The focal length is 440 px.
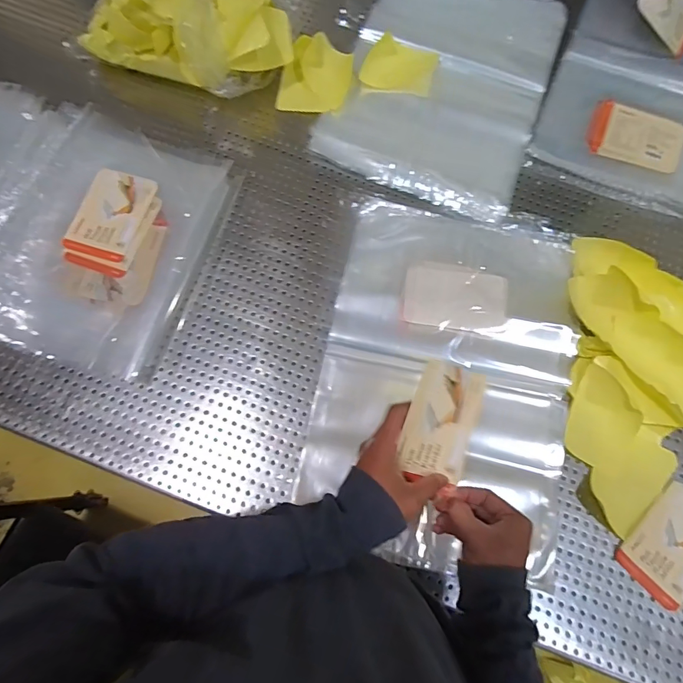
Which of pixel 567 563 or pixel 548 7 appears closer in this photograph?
pixel 567 563

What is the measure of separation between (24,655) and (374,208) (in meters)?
0.58

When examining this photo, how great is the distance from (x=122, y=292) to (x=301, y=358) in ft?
0.81

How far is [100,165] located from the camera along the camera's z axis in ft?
2.06

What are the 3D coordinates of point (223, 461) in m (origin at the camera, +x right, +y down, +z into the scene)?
(-0.145, 0.149, 0.545)

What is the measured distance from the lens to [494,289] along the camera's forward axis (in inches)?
22.13

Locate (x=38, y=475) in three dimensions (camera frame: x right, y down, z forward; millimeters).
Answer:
(-883, 391, 1296)

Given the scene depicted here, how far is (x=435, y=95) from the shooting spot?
68.3cm

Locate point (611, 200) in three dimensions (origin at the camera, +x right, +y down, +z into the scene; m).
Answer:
(0.410, -0.213, 0.652)

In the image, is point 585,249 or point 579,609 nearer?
point 579,609

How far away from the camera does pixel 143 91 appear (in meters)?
0.73

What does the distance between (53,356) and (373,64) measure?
0.60 m

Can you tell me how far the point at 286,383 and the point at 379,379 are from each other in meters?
0.12

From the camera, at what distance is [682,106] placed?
69.3 centimetres

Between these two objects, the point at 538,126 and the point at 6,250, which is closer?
the point at 6,250

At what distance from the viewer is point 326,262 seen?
2.035 feet

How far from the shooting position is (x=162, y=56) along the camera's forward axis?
25.93 inches

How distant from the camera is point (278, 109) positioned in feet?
2.28

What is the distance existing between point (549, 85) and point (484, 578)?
0.73 m

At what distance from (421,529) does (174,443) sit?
317 mm

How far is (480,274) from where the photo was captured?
1.876ft

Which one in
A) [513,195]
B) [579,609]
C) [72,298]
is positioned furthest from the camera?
[513,195]

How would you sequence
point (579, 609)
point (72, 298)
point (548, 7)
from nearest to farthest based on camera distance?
point (579, 609), point (72, 298), point (548, 7)
